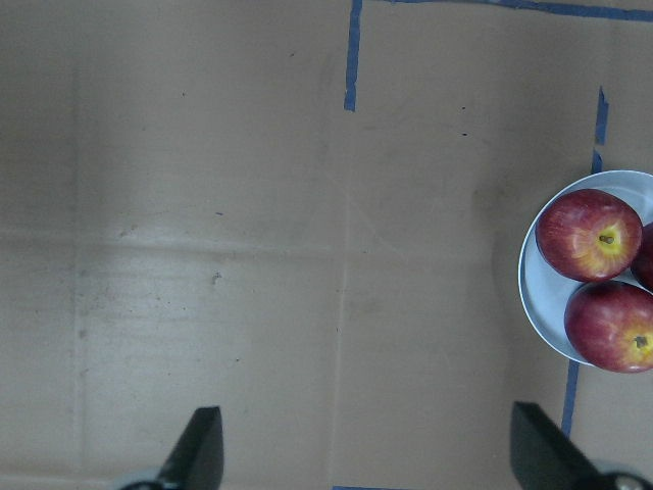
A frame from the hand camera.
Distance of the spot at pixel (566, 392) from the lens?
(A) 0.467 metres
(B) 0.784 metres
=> A
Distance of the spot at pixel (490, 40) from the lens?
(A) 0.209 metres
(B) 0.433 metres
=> B
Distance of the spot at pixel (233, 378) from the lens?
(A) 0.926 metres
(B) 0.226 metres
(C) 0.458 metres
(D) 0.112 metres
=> C
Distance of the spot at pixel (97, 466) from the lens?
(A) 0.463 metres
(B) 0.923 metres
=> A
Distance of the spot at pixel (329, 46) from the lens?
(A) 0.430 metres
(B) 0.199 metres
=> A
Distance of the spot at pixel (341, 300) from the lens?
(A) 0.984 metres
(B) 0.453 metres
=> B
